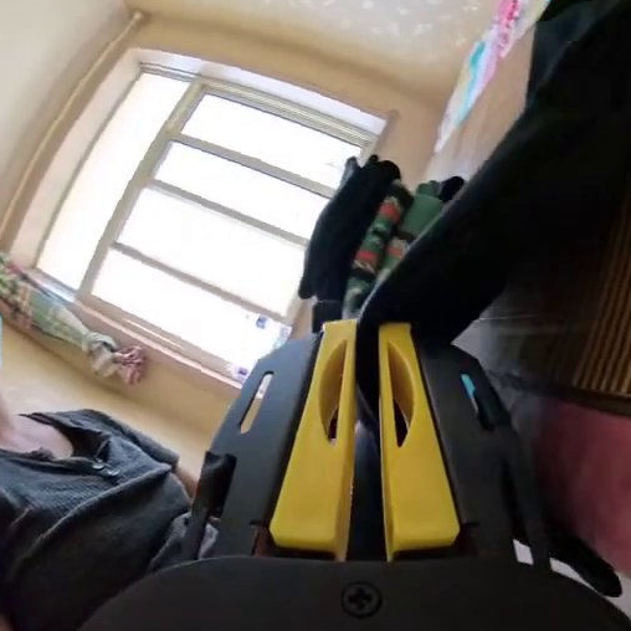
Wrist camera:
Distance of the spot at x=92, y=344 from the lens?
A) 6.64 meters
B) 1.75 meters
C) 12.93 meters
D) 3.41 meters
B)
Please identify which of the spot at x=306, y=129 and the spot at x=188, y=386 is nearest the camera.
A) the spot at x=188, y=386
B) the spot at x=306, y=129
A)
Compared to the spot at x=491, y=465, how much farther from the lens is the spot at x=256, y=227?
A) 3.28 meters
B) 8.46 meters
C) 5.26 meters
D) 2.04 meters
D)
